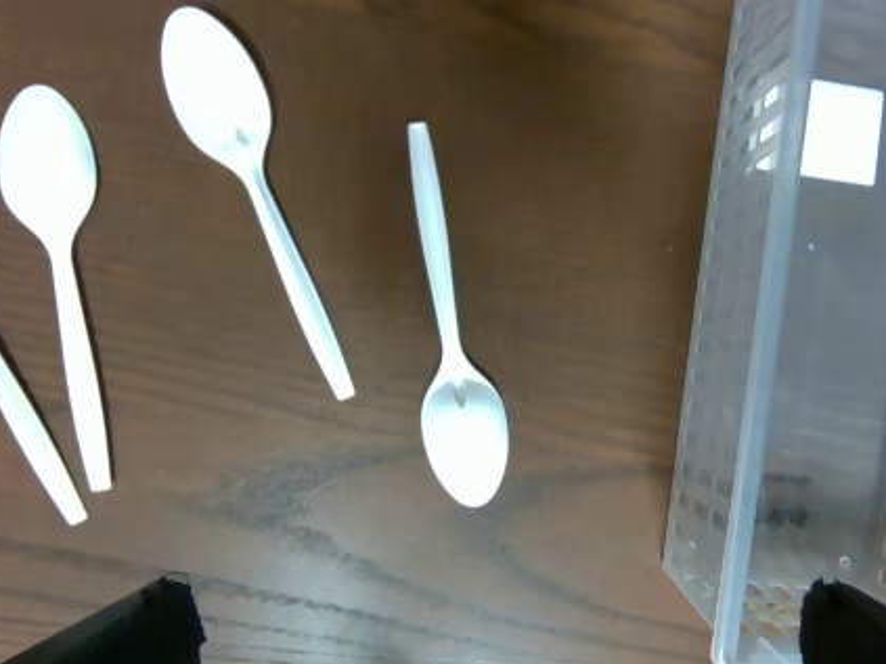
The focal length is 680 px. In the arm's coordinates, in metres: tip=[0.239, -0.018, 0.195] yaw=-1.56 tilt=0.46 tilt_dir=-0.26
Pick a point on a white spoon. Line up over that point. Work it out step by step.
White spoon: pixel (468, 436)
Where the gripper would land: (429, 449)
Error right in the picture ≈ 0.017 m
Error up in the picture ≈ 0.007 m
Picture right, in the arm's axes = (cos(yaw), sin(yaw)) = (cos(-1.56), sin(-1.56)) = (0.011, -1.000)
Picture up, in the arm's axes = (-sin(yaw), cos(yaw)) = (1.000, 0.011)
Move = error right × picture right + error up × picture up = 0.017 × (0.011, -1.000) + 0.007 × (1.000, 0.011) = (0.007, -0.017) m
New position = tip + move = (0.239, -0.018) + (0.007, -0.017) = (0.246, -0.035) m
Length of the move = √(0.007² + (-0.017)²) = 0.018 m
Lined up before moving (within 0.02 m)? 0.018 < 0.02, so yes
